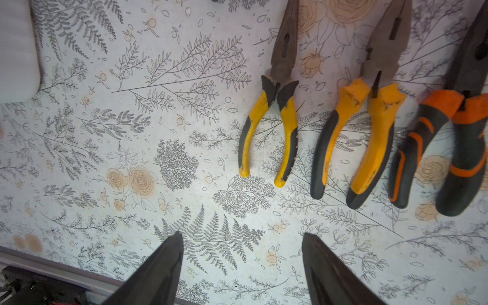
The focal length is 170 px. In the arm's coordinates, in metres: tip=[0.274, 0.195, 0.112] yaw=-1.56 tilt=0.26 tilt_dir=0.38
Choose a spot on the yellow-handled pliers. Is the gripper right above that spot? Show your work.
Yellow-handled pliers: at (283, 57)
Where the gripper would land: (249, 175)
Error right in the image ~ 0.029 m
Error up in the image ~ 0.112 m
Image right, in the arm's axes = (cos(yaw), sin(yaw)) = (cos(-1.56), sin(-1.56)) = (0.011, -1.000)
Image up, in the arm's axes = (-sin(yaw), cos(yaw)) = (1.000, 0.011)
Move = error right * image right + error up * image up = 0.029 * (0.011, -1.000) + 0.112 * (1.000, 0.011) = (0.112, -0.028) m
Goal = tip + move = (0.274, 0.195) + (0.112, -0.028) = (0.386, 0.167) m
Length of the move = sqrt(0.112**2 + (-0.028)**2) = 0.115 m
Lined up (within 0.02 m)? 0.115 >= 0.02, so no
